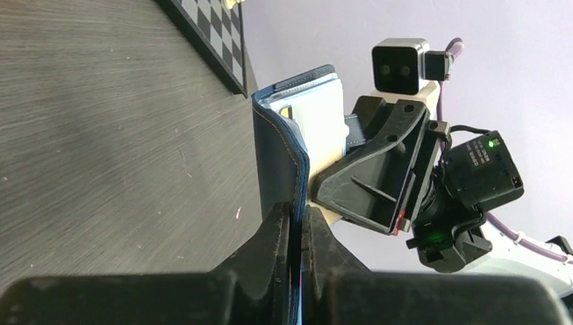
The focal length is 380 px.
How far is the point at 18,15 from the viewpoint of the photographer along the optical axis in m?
0.257

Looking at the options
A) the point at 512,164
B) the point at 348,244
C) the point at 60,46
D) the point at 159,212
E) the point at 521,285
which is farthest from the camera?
the point at 348,244

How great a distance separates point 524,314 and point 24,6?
12.88 inches

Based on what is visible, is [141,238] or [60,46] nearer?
[60,46]

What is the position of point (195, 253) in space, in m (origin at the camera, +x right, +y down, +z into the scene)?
(-0.096, 0.096, 0.402)

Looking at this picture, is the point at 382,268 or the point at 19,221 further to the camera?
the point at 382,268

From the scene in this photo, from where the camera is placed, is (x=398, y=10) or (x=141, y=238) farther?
(x=398, y=10)

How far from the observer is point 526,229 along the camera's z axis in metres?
0.797

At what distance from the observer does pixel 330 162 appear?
23.2cm

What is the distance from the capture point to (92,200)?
0.929 feet

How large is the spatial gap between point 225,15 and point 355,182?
45.0 cm

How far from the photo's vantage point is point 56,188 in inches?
10.03

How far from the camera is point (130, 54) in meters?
0.369

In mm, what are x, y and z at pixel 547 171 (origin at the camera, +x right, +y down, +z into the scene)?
(539, 19, 758)

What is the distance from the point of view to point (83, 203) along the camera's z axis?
0.274 metres

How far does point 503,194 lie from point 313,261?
0.978ft

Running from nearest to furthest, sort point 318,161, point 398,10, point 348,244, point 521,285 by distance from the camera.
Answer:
1. point 521,285
2. point 318,161
3. point 398,10
4. point 348,244

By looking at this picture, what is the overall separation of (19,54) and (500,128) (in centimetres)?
78.5

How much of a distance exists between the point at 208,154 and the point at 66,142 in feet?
0.724

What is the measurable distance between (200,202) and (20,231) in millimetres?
220

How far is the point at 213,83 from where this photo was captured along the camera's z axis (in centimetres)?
55.2

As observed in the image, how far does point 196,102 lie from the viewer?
485 mm

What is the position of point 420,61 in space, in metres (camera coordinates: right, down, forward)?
(0.108, -0.081, 0.299)
